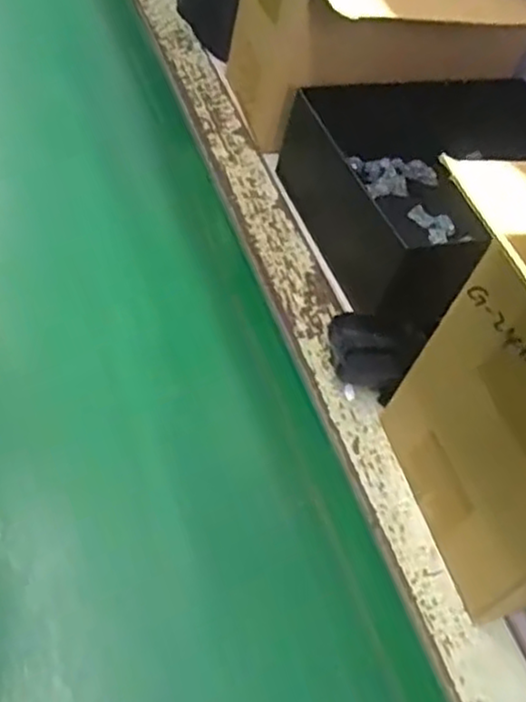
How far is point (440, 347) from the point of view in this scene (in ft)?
1.27

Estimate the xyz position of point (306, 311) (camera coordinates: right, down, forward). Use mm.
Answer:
(32, -30, 505)

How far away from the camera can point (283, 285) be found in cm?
51.6

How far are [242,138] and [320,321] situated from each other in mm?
218

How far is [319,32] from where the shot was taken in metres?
0.52

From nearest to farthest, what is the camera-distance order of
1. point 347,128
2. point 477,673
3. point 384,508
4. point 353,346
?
1. point 477,673
2. point 384,508
3. point 353,346
4. point 347,128

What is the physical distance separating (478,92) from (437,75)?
0.150 feet

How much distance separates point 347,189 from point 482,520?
0.33m

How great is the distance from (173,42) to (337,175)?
25.8cm

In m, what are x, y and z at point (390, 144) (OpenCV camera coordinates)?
(0.117, -0.188, 0.616)

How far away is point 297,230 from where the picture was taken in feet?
1.81

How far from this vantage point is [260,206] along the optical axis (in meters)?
0.56

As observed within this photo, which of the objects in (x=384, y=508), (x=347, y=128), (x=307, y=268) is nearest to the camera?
(x=384, y=508)

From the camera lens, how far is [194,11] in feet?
2.40

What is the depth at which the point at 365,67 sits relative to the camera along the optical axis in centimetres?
54.8

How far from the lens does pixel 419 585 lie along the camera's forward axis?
0.40 metres

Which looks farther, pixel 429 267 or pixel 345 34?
pixel 345 34

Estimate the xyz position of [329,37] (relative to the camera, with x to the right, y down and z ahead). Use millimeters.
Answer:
(53, -245, 518)

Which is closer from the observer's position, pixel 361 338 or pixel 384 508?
pixel 384 508

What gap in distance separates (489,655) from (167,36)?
627 millimetres

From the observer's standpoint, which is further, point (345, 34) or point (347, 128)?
point (347, 128)

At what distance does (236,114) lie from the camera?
639 millimetres

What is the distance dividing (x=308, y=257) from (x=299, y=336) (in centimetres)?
8.2
